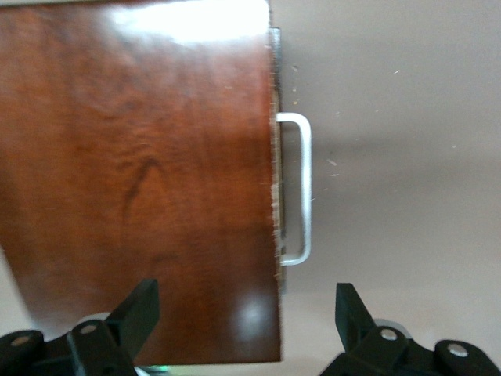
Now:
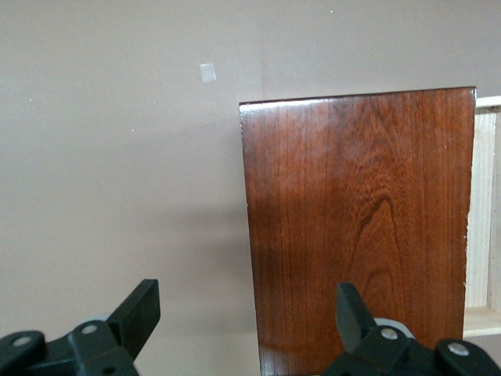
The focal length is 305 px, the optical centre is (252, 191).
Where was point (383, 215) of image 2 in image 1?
[154, 185]
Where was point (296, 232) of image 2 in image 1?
[42, 205]
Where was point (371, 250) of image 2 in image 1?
[146, 230]
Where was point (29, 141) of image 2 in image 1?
out of view
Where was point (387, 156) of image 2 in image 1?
[143, 101]
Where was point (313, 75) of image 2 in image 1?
out of view
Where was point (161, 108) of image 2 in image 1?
out of view
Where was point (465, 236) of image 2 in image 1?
[270, 217]
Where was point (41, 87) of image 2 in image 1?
out of view
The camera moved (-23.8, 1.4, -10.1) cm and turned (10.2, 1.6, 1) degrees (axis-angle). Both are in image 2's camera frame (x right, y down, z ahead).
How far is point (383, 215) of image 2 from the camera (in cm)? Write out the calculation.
Match in image 1: (154, 185)
Lens distortion: small
Corrected for the turn = (154, 185) rotated by (-10.2, -1.6, -1) degrees = (144, 242)
Parallax in x = 144 - 383 = -239 px
Pixels from centre = 144 - 252 = -108 px
Depth = (focal length * move right - pixels from centre * move ahead) / parallax = (305 * (-23.8) - (-108) * (-10.1)) / (-239) = (-7259 - 1090.8) / (-239) = -8349.8 / (-239) = 34.9 cm
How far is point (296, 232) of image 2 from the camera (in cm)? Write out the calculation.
Match in image 1: (42, 205)
Lens distortion: small
Corrected for the turn = (42, 205) rotated by (-10.2, -1.6, -1) degrees = (24, 265)
Parallax in x = 24 - 296 = -272 px
Pixels from centre = 24 - 252 = -228 px
Depth = (focal length * move right - pixels from centre * move ahead) / parallax = (305 * (-23.8) - (-228) * (-10.1)) / (-272) = (-7259 - 2302.8) / (-272) = -9561.8 / (-272) = 35.2 cm
